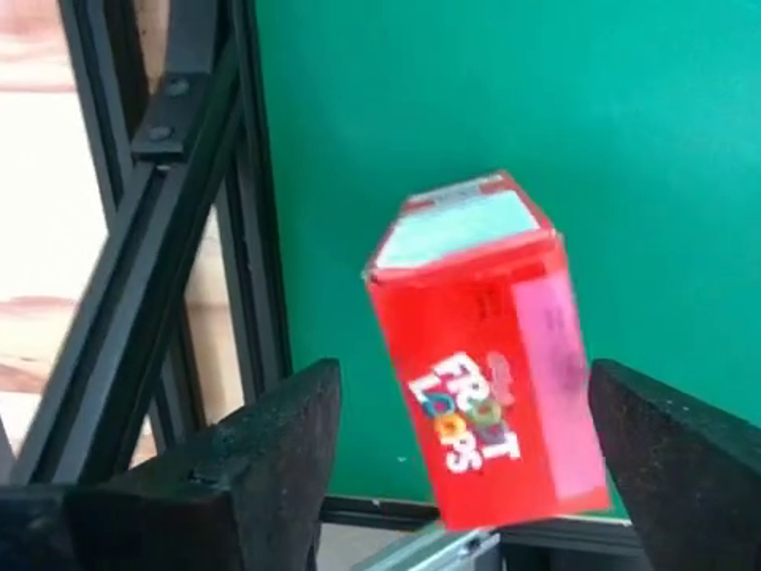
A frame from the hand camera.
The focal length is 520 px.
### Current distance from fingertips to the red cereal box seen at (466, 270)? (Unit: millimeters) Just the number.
24

